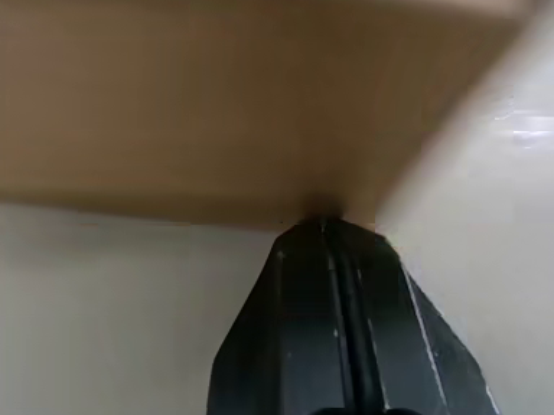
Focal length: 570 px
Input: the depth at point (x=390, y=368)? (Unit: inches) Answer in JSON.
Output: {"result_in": 2.4}
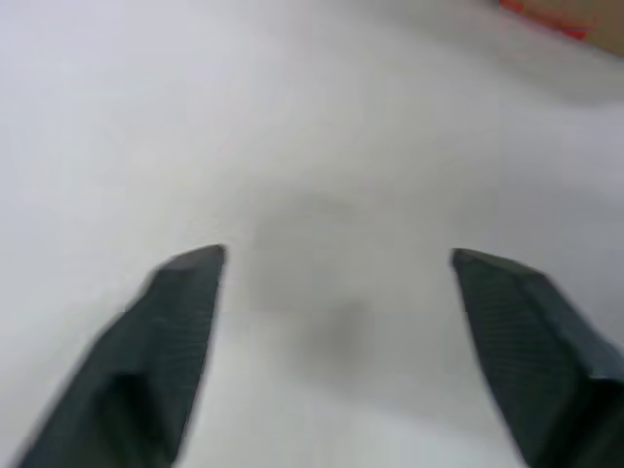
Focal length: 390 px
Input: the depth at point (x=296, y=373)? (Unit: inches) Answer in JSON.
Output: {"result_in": 4.1}
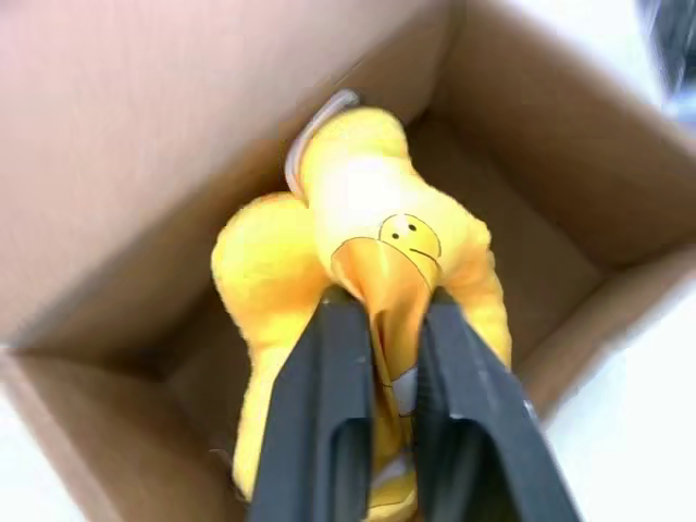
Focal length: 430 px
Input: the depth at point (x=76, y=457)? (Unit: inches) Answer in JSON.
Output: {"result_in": 3.3}
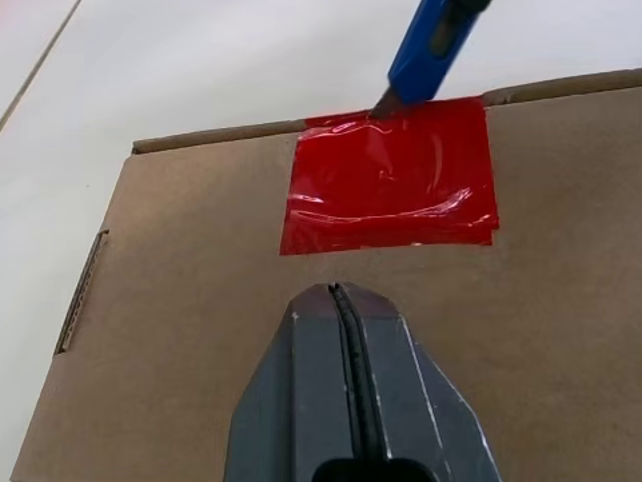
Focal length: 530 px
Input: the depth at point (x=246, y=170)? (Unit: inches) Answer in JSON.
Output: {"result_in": 5.3}
